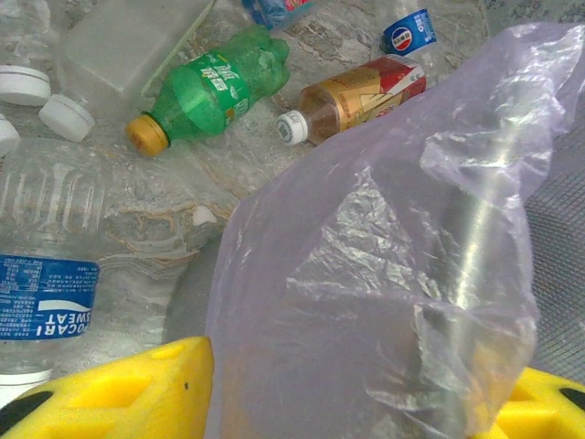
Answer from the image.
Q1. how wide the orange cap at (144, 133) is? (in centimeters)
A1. 2.4 cm

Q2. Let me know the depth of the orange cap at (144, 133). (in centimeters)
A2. 26.4 cm

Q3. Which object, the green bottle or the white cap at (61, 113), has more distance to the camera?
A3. the green bottle

